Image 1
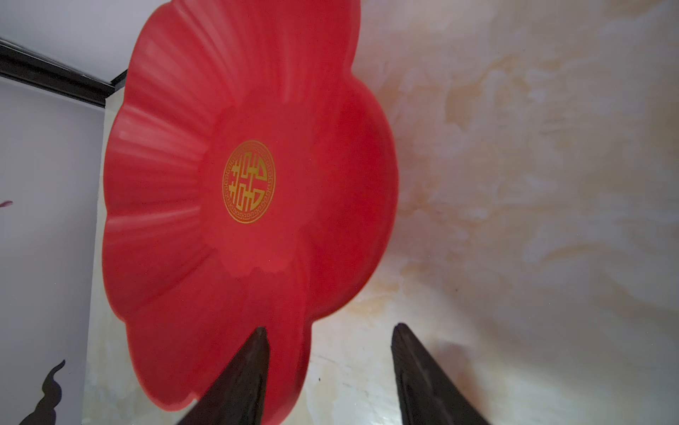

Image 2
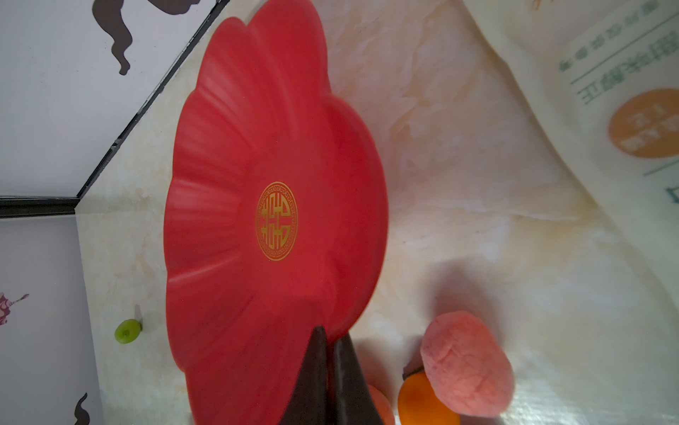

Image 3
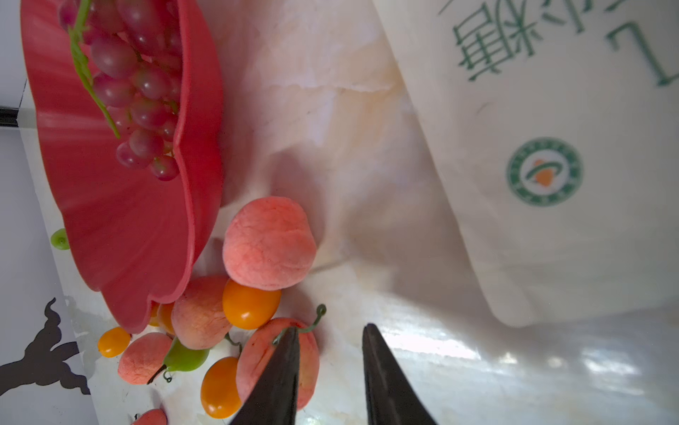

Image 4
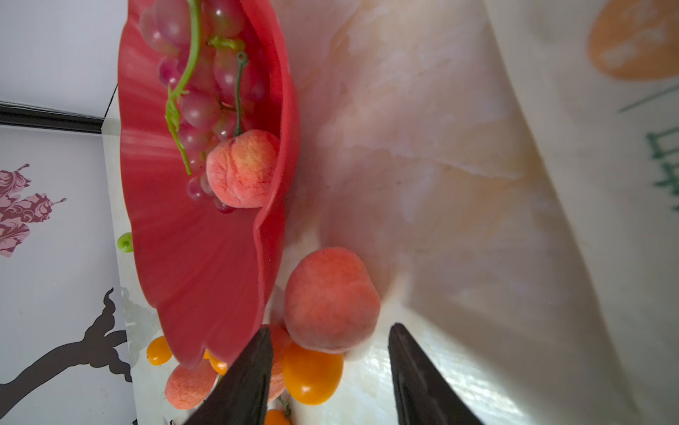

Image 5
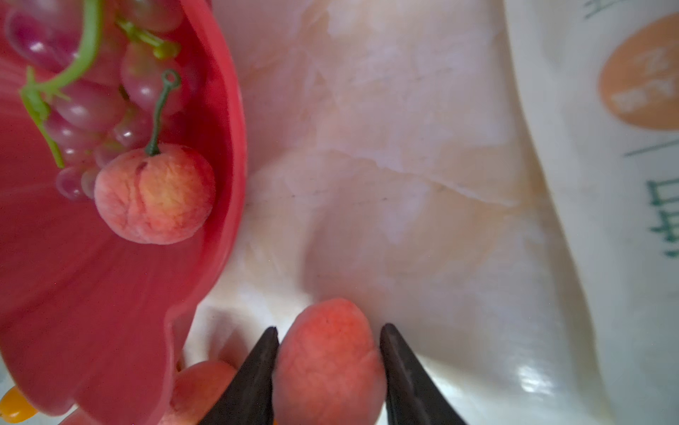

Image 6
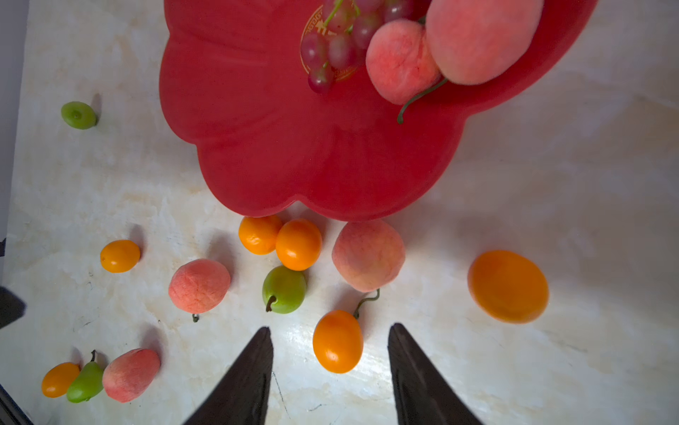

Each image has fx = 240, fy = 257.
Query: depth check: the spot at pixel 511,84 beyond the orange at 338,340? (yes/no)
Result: no
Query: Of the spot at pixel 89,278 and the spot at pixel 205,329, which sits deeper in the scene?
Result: the spot at pixel 89,278
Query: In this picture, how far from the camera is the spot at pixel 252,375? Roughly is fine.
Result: 7 centimeters
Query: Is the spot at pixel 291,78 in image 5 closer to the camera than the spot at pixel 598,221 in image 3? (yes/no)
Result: no
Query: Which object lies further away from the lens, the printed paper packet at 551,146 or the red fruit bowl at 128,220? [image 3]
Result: the red fruit bowl
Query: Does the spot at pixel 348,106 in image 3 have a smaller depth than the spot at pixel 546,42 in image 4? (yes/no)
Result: no
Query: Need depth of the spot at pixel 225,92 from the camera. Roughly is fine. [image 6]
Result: 19 centimeters
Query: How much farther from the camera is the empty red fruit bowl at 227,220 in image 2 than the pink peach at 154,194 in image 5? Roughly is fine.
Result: 12 centimeters
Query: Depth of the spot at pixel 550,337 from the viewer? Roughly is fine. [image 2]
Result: 12 centimeters
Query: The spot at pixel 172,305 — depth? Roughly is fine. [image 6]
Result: 24 centimeters
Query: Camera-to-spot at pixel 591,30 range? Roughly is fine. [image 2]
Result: 10 centimeters
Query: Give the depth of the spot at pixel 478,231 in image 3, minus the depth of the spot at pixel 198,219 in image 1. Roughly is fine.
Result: -13 centimeters
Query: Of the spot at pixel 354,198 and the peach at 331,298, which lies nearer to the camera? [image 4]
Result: the peach at 331,298
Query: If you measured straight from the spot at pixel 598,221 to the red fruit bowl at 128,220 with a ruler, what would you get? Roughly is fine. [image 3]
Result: 30 centimeters
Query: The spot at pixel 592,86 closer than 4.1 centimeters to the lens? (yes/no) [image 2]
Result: no
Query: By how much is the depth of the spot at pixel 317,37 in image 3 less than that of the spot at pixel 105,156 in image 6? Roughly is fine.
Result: 19 centimeters
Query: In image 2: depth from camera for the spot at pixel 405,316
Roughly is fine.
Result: 16 centimeters
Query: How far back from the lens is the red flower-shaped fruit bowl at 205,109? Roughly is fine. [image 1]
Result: 20 centimeters
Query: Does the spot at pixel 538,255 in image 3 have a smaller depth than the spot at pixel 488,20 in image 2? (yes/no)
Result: yes
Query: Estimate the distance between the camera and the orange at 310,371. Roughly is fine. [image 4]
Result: 11 centimeters
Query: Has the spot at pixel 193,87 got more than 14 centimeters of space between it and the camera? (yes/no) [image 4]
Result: no
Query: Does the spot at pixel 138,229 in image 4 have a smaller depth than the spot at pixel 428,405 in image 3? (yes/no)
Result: no
